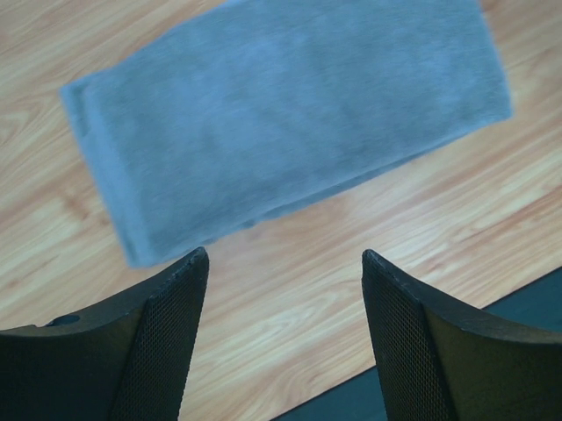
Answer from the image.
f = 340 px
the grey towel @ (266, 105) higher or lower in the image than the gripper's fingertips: higher
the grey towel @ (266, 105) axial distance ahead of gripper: 19 cm
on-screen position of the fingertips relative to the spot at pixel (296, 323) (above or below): above
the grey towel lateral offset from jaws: 2 cm to the left
